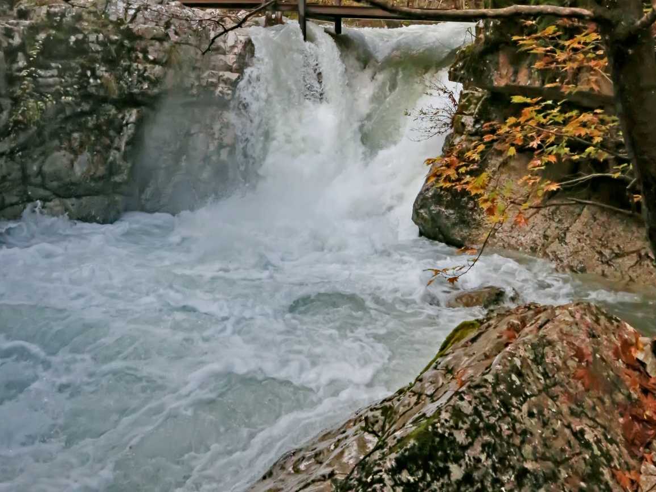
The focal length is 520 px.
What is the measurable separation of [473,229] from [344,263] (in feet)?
6.54

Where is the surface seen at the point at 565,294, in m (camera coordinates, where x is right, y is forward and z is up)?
(2.88, 6.38, -0.58)

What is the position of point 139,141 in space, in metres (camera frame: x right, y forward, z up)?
(-3.26, 8.99, 1.80)

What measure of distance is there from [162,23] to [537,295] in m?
7.38

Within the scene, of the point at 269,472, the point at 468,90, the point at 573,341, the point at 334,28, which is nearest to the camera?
the point at 573,341

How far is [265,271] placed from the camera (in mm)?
7331

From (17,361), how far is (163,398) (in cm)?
164

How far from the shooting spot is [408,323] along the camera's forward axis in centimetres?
584

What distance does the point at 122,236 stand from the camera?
8335 mm

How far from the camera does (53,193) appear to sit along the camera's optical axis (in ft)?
27.0

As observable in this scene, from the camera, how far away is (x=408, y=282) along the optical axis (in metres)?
6.88

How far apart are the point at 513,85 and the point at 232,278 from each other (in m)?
4.57

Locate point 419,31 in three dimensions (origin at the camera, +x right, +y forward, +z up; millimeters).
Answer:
(2268, 12937, 5305)

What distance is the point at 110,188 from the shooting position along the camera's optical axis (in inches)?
347

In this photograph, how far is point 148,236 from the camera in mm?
8518

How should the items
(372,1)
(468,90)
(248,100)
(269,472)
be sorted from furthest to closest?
(248,100)
(468,90)
(269,472)
(372,1)

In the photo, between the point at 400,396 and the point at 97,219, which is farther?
the point at 97,219

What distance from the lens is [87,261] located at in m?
7.23

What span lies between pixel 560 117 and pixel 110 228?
7187mm

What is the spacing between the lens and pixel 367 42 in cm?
1222

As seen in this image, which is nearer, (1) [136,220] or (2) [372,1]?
(2) [372,1]

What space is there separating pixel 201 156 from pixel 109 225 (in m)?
2.11

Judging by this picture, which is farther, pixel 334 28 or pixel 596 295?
pixel 334 28
